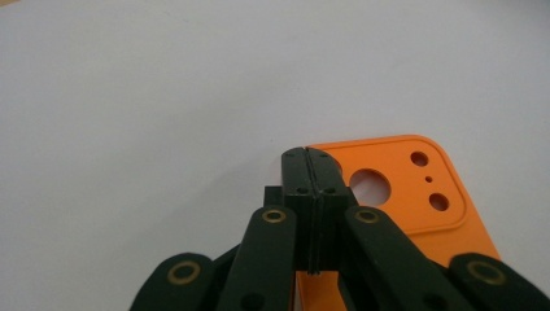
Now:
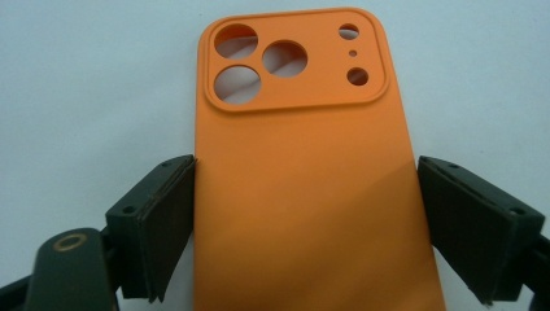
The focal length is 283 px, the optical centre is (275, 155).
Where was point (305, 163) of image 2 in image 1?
hidden
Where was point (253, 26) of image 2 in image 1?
[334, 156]
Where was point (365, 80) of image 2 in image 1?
[446, 205]
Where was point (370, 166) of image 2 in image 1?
hidden
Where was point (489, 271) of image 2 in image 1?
on the gripper
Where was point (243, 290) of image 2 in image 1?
out of view
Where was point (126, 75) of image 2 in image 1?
[213, 203]
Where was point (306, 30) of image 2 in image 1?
[381, 157]
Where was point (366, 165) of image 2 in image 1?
hidden
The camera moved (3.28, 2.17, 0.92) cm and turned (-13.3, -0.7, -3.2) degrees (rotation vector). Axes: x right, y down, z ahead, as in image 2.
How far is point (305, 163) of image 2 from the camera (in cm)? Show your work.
Match in image 1: hidden, so can't triangulate
Depth: about 8.5 cm
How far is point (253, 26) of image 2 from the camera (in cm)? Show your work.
Match in image 1: (334, 156)
Lens distortion: small
With the camera's turn undone = (334, 156) rotated by (13.3, 0.7, 3.2) degrees = (341, 93)
Shift in x = 341 - 253 = 88 px
Pixels from centre = 341 - 275 = 66 px
Depth = (focal length * move right - pixels from centre * move ahead) / shift = (283 * 3.28 - 66 * 0.92) / 88 = (928.24 - 60.72) / 88 = 867.52 / 88 = 9.9 cm
